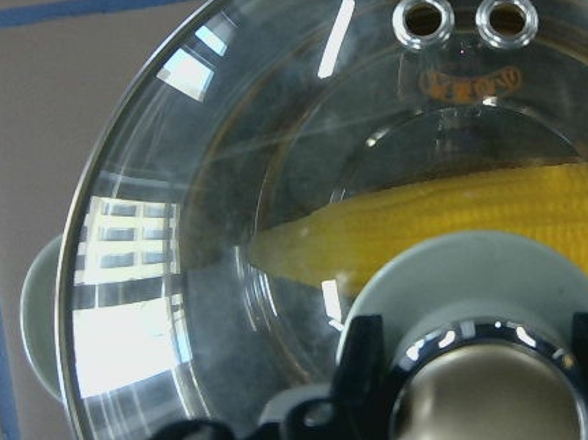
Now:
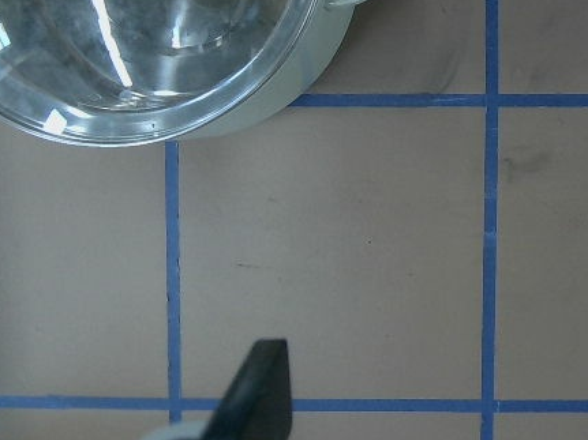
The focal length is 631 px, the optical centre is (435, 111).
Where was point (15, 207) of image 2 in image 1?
out of view
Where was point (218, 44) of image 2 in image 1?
hidden
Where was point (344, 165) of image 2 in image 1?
out of view
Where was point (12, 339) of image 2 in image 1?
out of view
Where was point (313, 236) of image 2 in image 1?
out of view
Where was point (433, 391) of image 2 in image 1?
out of view
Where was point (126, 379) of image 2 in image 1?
out of view
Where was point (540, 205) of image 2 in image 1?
out of view
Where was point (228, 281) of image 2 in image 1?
out of view
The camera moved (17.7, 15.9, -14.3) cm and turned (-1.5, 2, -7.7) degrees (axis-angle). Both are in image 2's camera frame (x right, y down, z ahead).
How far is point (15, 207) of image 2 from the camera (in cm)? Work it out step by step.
Match in image 1: out of view, so can't triangulate
Depth: about 48.3 cm
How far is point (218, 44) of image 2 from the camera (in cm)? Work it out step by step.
Match in image 1: hidden, so can't triangulate
Depth: about 42.3 cm
